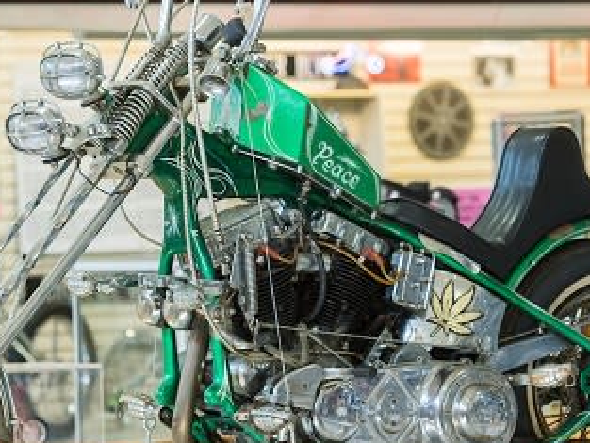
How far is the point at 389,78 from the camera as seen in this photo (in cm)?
988

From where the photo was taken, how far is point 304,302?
427 cm

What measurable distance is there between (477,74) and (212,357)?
647 centimetres

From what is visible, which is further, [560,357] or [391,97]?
[391,97]

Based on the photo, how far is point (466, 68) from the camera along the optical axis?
10.4 meters

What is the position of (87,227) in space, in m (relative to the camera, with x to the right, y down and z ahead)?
(-0.41, 0.01, 4.06)

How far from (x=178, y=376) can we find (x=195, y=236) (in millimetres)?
292

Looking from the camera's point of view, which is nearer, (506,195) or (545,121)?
(506,195)

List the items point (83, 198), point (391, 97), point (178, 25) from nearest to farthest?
point (83, 198), point (178, 25), point (391, 97)

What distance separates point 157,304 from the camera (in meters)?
4.06

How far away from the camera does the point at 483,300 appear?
14.7ft

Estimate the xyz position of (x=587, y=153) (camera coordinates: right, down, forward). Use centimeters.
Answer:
(148, -34, 1061)

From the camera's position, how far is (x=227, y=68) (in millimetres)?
4127

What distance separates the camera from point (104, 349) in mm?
9197

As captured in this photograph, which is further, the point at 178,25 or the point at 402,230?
the point at 178,25

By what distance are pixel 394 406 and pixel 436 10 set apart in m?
4.07

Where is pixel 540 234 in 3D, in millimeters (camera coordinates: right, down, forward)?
(543, 29, 4618)

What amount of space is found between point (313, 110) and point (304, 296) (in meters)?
0.39

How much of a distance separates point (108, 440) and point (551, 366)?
4018 millimetres

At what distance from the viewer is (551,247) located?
461 cm

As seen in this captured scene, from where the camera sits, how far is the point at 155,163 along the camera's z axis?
4140 mm

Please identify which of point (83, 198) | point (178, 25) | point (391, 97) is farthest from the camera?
point (391, 97)

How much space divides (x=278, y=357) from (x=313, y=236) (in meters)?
0.29
